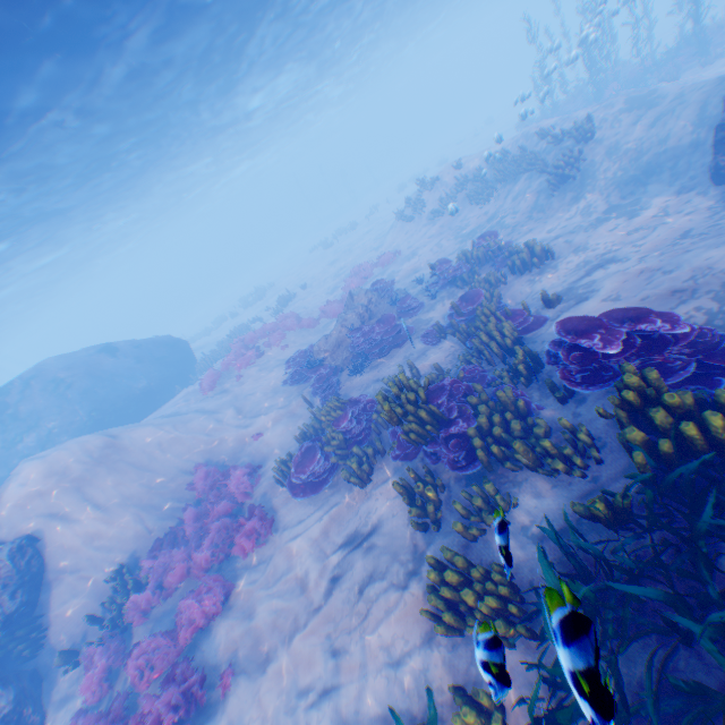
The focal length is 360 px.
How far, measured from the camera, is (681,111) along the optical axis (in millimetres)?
11844

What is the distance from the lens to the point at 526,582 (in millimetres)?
4891

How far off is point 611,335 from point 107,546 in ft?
43.8

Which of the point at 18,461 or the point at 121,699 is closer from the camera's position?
the point at 121,699

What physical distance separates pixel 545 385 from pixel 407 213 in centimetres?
2061

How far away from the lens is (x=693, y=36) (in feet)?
58.0

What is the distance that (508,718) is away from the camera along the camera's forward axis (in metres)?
4.20

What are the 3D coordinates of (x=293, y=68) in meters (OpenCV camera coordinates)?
(-4.89, -20.98, 25.88)

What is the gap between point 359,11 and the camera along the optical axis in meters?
24.0

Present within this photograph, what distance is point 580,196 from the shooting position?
13.8 meters

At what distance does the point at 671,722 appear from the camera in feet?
10.8

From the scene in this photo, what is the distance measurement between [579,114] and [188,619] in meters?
22.6

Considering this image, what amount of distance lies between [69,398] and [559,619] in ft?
79.6

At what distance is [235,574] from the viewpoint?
8781 millimetres

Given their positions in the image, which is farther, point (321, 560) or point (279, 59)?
point (279, 59)

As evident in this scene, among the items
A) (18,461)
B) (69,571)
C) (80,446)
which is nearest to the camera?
(69,571)

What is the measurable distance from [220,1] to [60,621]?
20871 millimetres

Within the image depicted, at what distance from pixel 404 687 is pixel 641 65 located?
31.6 meters

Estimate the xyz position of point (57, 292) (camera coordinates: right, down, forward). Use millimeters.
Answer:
(-39056, -8913, 46375)

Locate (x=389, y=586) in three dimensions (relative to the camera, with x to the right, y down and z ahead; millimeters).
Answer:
(463, 3891, 6305)

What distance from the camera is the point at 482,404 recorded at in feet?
22.7

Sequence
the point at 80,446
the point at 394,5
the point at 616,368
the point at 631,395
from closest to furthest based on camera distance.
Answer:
the point at 631,395 → the point at 616,368 → the point at 80,446 → the point at 394,5
